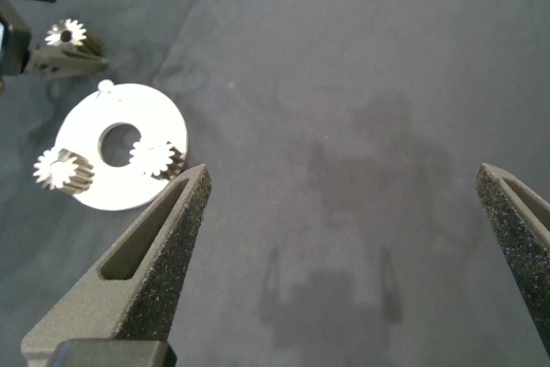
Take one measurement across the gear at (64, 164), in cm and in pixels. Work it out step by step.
Real size ~ 4.0 cm
Opposite edges: (59, 189), (68, 150)
Apparent size = sqrt((68 - 59)**2 + (189 - 150)**2) = 40 px
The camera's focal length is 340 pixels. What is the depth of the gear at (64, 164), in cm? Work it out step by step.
Distance from the camera = focal length * real size / apparent size = 340 * 4.0 / 40 = 34.0 cm
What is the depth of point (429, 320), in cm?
32.2
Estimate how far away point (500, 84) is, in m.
0.369
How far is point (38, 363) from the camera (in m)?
0.063
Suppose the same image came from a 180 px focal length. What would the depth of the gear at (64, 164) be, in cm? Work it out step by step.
Distance from the camera = focal length * real size / apparent size = 180 * 4.0 / 40 = 18.0 cm
